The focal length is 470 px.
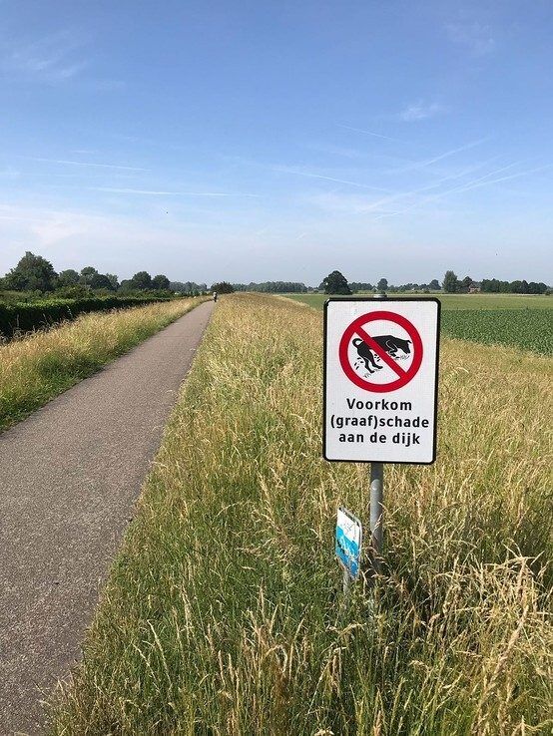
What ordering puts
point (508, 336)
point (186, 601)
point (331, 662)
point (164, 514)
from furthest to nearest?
point (508, 336) → point (164, 514) → point (186, 601) → point (331, 662)

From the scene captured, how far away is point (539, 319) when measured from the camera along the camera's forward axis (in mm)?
38062

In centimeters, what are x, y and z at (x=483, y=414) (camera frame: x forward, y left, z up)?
(482, -211, -47)

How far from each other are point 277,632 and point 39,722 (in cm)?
130

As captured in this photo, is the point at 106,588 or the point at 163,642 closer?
the point at 163,642

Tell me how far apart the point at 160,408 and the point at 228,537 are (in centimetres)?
538

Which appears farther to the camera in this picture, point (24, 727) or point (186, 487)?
point (186, 487)

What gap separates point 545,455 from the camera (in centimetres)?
361

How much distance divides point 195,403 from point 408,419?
16.0 ft

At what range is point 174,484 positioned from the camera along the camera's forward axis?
12.0 ft

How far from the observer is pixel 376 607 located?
1.91m

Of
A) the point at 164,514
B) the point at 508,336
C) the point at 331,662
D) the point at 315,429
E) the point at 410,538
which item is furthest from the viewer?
the point at 508,336

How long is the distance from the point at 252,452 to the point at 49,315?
2273 centimetres

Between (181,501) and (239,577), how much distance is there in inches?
47.5

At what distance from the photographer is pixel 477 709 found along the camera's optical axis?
4.82 feet

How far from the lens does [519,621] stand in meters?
1.55

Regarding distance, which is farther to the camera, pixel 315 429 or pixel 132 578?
pixel 315 429

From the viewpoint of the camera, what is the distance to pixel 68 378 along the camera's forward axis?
10094 millimetres

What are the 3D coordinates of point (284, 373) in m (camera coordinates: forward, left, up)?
(5.93, -0.11, -0.07)

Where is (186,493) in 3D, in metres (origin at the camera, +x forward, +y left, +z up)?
(3.42, 0.65, -0.91)

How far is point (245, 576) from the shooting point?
7.64 feet

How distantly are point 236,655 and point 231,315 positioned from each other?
18.7 metres

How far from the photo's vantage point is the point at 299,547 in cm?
243
